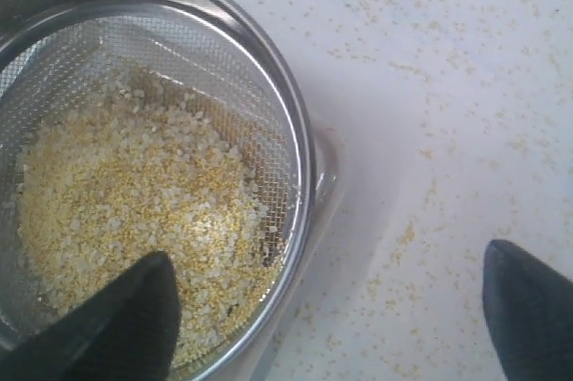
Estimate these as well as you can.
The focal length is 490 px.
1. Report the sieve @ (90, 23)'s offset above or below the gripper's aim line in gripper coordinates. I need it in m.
up 0.05 m
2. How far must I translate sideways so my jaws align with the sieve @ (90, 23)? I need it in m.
left 0.12 m
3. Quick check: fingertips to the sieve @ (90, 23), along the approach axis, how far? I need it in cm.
17 cm
